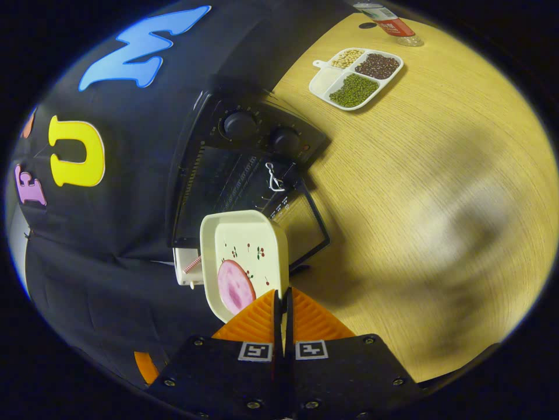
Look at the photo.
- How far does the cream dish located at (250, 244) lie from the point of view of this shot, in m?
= 0.176
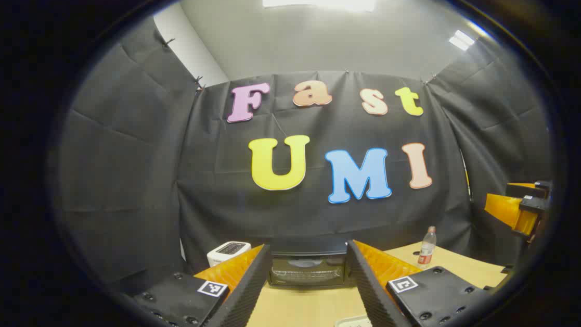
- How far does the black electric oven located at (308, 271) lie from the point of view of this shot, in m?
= 0.481
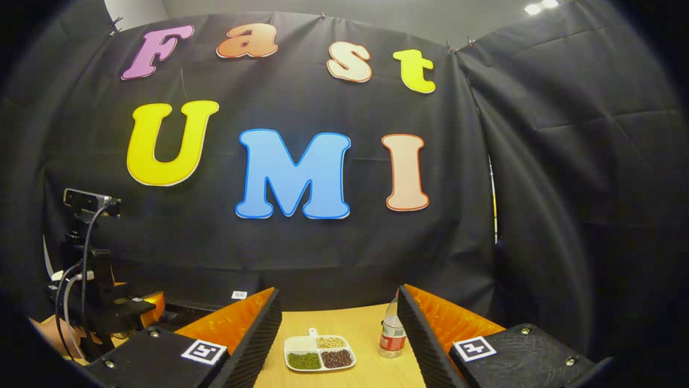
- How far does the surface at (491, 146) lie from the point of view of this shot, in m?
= 0.854
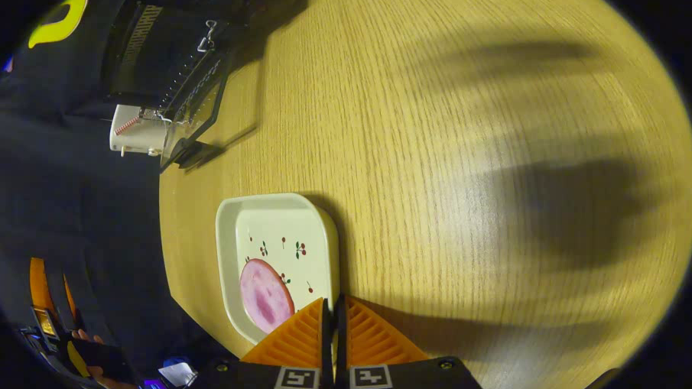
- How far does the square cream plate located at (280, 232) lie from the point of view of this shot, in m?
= 0.172
